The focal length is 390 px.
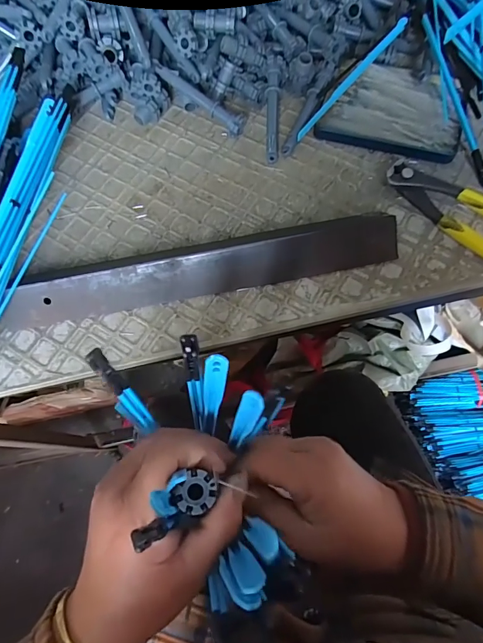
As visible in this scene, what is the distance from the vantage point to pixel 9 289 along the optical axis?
299mm

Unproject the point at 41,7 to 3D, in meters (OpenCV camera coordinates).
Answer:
(-0.181, -0.284, 0.356)

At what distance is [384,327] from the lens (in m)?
0.886

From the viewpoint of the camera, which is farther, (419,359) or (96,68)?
(419,359)

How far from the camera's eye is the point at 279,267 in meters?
0.316

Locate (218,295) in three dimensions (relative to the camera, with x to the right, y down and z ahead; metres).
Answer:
(-0.019, -0.021, 0.320)

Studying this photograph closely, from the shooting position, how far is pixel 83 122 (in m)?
0.390

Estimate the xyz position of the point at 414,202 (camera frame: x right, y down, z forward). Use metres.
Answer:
(0.149, -0.102, 0.339)

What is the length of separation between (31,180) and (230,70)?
0.669ft

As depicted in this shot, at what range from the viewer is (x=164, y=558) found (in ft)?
0.647

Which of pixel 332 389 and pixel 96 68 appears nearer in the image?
pixel 96 68

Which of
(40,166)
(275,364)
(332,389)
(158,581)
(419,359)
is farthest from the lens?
(275,364)

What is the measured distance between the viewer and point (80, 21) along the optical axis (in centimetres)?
34.5

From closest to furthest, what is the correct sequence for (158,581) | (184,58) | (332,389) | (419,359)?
(158,581), (184,58), (332,389), (419,359)

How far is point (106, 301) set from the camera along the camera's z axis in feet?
1.026

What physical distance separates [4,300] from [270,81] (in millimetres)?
298

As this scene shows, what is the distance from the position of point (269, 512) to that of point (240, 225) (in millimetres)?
226

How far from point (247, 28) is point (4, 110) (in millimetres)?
228

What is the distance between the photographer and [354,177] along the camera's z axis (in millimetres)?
354

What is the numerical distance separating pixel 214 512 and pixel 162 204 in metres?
0.259

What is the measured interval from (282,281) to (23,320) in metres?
0.211

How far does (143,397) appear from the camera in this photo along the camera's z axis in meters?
1.044

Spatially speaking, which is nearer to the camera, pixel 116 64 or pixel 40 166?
pixel 40 166
